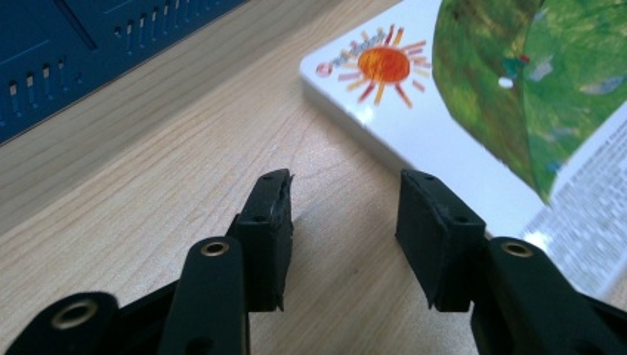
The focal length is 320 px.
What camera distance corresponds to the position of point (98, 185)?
0.121 m

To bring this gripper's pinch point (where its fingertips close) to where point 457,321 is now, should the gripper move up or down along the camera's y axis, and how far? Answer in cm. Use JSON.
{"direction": "down", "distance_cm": 3.5}

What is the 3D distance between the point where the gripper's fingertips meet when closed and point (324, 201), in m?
0.007

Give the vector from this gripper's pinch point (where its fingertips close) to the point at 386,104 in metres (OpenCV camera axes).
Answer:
(0.018, -0.035, 0.011)

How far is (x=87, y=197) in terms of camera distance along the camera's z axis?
4.65 inches

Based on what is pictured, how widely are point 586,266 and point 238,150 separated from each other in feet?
0.380

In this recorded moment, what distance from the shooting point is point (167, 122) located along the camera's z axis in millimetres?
136

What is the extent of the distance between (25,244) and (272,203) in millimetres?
96

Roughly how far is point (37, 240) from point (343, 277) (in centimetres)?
10.6

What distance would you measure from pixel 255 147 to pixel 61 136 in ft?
0.270

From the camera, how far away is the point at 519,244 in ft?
0.214

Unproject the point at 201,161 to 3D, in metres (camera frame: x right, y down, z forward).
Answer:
(-0.043, -0.006, 0.125)

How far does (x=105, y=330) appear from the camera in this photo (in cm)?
5.0

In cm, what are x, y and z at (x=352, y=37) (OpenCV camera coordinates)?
(1.9, -6.3, 14.5)

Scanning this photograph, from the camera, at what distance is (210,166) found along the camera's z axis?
12.4 centimetres

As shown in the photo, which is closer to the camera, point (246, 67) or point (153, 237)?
point (153, 237)

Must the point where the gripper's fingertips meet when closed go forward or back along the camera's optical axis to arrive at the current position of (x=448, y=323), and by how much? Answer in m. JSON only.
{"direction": "back", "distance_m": 0.019}

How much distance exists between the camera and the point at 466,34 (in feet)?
0.457

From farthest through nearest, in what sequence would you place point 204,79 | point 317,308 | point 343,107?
point 204,79, point 343,107, point 317,308

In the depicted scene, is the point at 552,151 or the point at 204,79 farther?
the point at 204,79

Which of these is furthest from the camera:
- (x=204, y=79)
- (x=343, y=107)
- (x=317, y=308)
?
(x=204, y=79)

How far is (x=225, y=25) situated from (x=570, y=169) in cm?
16.4

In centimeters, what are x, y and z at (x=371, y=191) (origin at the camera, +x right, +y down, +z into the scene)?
(2.2, 0.5, 11.7)

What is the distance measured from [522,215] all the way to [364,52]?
0.090 meters

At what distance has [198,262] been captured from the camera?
0.062m

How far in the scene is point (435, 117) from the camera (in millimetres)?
107
